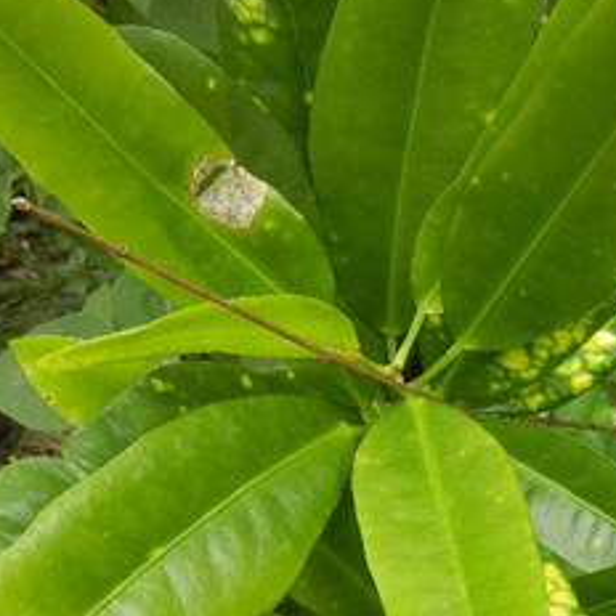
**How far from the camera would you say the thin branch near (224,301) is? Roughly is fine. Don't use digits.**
thirty-eight centimetres

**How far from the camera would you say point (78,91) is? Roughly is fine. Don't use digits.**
forty-one centimetres

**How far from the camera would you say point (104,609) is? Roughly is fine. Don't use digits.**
thirty-nine centimetres

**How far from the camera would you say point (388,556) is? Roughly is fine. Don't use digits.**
forty centimetres

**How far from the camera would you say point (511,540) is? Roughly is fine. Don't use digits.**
thirty-nine centimetres

